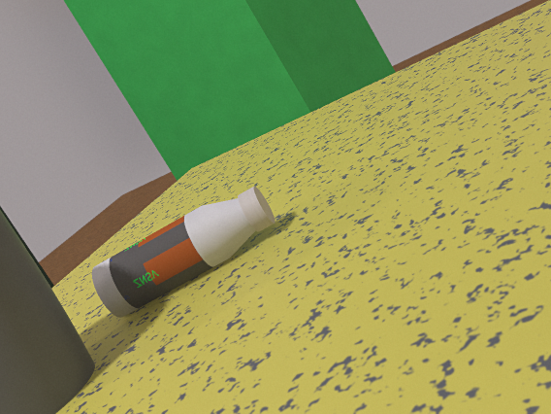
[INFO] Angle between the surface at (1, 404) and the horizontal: 86°
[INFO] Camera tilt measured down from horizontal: 13°
